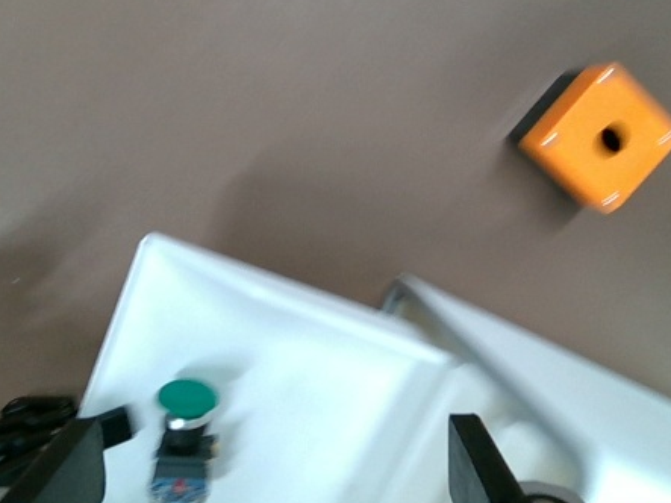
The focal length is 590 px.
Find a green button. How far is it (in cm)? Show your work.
Location: (187, 399)
Opposite edges: (158, 399), (217, 399)
Size in pixels = 217 - 158 = 59 px
Physical size ~ 3.7 cm
Depth = focal length * physical size / size in pixels = 590 * 3.7 / 59 = 37.0 cm
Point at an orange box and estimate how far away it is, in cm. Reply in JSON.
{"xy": [599, 134], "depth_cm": 40.8}
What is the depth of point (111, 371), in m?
0.386
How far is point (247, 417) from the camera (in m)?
0.400
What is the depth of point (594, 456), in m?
0.238
